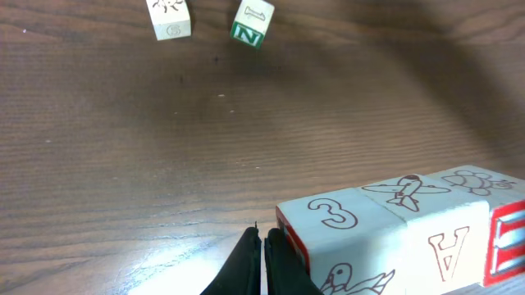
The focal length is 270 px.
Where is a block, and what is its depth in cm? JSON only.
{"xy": [254, 15], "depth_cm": 23.3}
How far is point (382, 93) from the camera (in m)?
0.298
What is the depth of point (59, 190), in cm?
20.9
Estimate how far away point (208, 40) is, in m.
0.252
